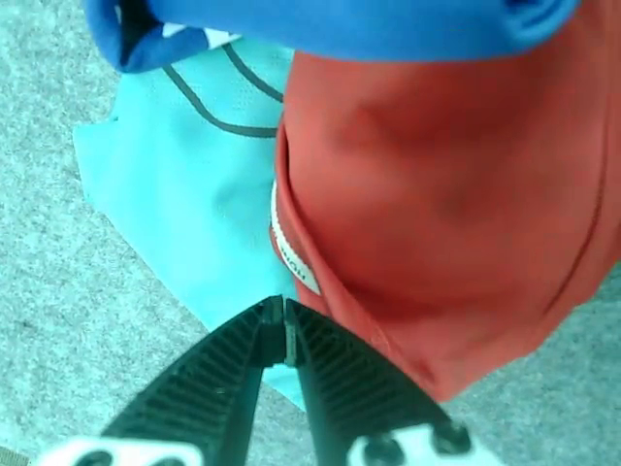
Query: Say the depth of the spot at pixel 502,374.
Result: Approximately 19.3 cm
Query: Between the spot at pixel 385,226 and the spot at pixel 189,207, which is at greater depth?
Result: The spot at pixel 189,207
Query: Which is the more distant of the spot at pixel 290,97 and the spot at pixel 255,146?
Result: The spot at pixel 255,146
Query: The spot at pixel 189,207 to the spot at pixel 255,146, how far?
Result: Approximately 3.1 cm
Query: Can you measure the spot at pixel 290,97 to the spot at pixel 385,226?
Result: Approximately 4.0 cm
